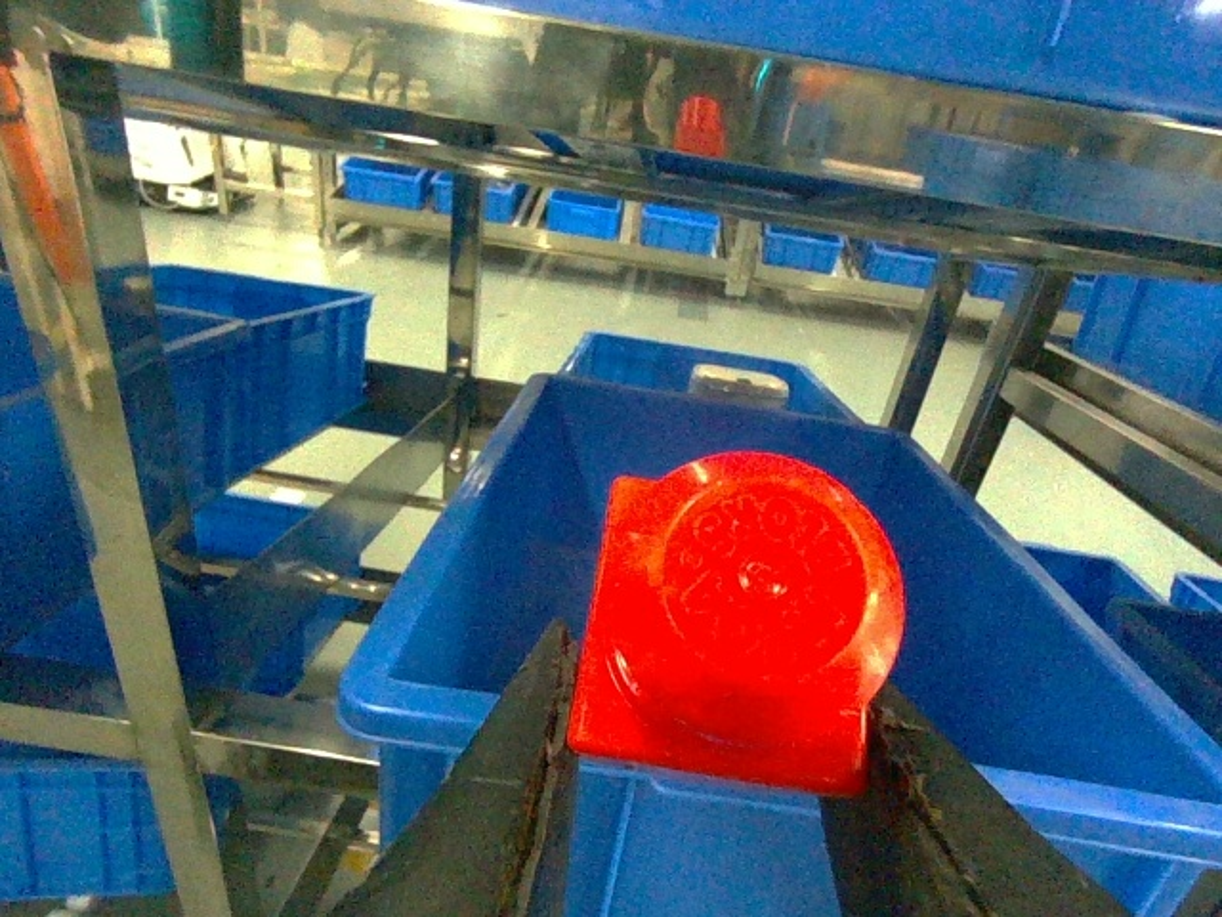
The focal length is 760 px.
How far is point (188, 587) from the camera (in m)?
0.448
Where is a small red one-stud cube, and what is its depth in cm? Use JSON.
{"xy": [755, 612], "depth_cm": 7.4}
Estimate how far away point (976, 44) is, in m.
0.299
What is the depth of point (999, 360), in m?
1.032
